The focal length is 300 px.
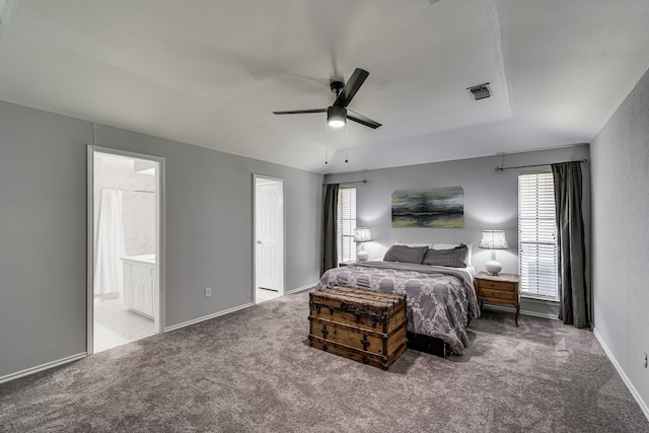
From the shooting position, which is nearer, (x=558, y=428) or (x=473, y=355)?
(x=558, y=428)

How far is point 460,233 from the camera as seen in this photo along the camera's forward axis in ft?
16.0

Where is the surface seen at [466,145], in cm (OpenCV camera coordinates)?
(216, -107, 454)

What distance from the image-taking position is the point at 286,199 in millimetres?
5543

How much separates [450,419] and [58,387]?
3.10 m

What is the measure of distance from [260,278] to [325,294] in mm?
3193

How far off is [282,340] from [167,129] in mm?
2826

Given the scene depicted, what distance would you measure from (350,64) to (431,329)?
261 cm

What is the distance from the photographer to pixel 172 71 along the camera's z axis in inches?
102

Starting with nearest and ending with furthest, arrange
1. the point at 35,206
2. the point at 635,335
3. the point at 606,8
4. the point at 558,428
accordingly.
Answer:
1. the point at 606,8
2. the point at 558,428
3. the point at 635,335
4. the point at 35,206

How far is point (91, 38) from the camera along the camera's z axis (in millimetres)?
2123

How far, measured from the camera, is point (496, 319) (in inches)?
163

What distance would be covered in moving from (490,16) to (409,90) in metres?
1.13

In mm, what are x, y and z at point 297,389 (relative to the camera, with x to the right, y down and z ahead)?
(-219, 1414, 2443)

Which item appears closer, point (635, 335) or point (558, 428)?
point (558, 428)

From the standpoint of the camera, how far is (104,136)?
3.19m

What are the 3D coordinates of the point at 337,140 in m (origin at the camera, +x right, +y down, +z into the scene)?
(0.21, -1.26, 4.97)

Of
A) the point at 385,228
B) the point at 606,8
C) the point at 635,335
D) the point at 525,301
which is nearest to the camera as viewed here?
the point at 606,8

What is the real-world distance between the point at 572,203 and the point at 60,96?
229 inches

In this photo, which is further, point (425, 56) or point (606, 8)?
point (425, 56)

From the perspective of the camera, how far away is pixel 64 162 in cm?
291

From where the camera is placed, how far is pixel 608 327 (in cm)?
304

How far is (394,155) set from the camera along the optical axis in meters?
5.22
